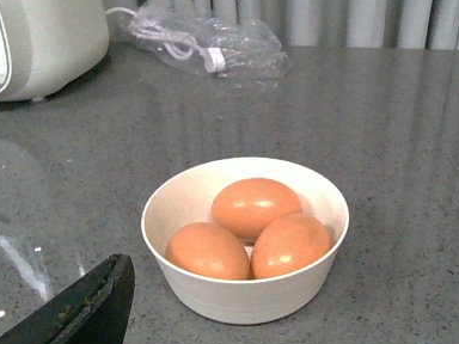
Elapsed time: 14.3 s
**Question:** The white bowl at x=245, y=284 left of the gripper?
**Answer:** yes

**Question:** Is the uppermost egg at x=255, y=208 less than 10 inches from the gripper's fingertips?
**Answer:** yes

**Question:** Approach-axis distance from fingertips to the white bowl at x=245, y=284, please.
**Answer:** 3.7 inches forward.

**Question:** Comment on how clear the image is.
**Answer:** The image is reasonably clear, though a little soft and low in resolution.

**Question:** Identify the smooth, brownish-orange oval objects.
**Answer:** They are brown eggs.

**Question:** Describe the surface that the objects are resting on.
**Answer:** A dark grey speckled countertop.

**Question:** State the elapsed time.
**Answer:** 14.3 s

